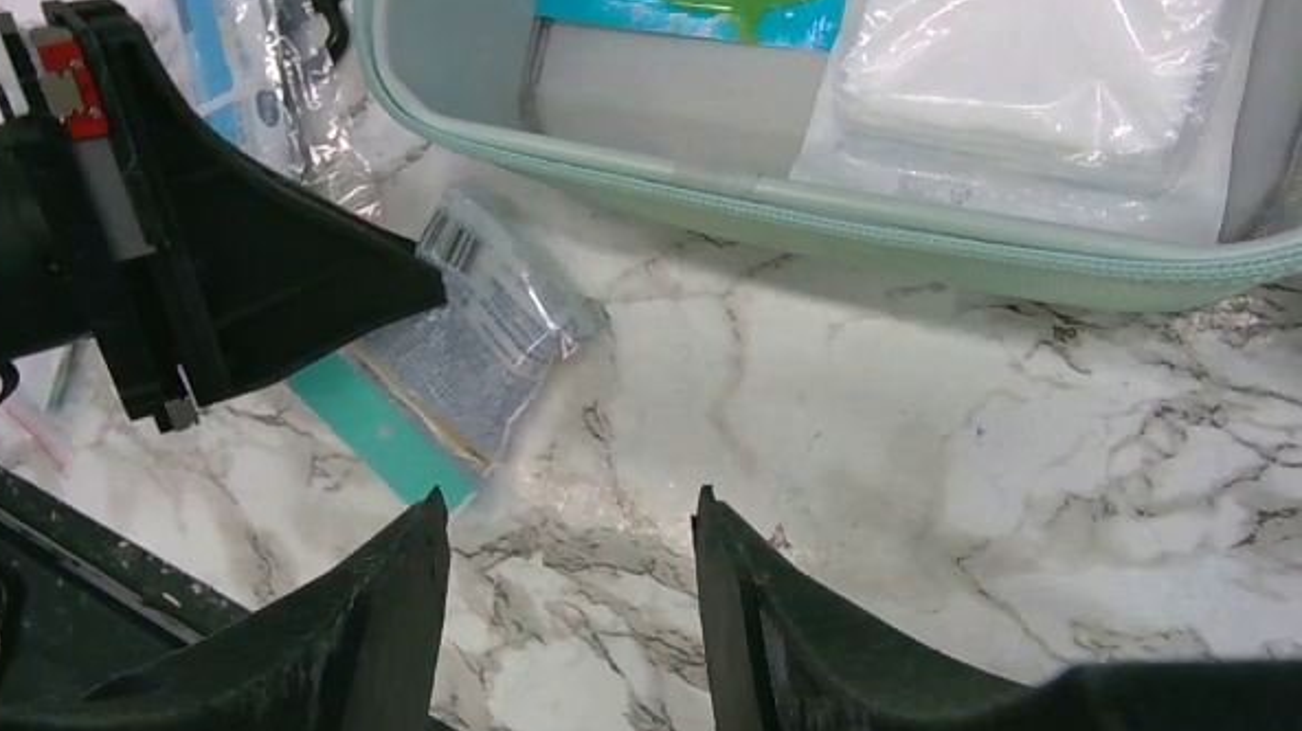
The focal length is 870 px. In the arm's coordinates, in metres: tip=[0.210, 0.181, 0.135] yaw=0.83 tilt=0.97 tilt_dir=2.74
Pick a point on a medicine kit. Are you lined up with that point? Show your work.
Medicine kit: at (1002, 82)
Spot straight below the gripper: (764, 475)
Offset right in the picture ≈ 0.069 m
Offset up in the picture ≈ 0.095 m
Picture right, in the arm's axes = (cos(yaw), sin(yaw)) = (cos(0.83), sin(0.83)) = (0.675, 0.738)
Picture up, in the arm's axes = (-sin(yaw), cos(yaw)) = (-0.738, 0.675)
Move = offset right * picture right + offset up * picture up = 0.069 * (0.675, 0.738) + 0.095 * (-0.738, 0.675) = (-0.024, 0.115) m
Target = tip + move = (0.210, 0.181) + (-0.024, 0.115) = (0.186, 0.296) m
Length of the move = sqrt((-0.024)^2 + 0.115^2) = 0.117 m
Lined up (within 0.02 m)? 0.117 >= 0.02, so no
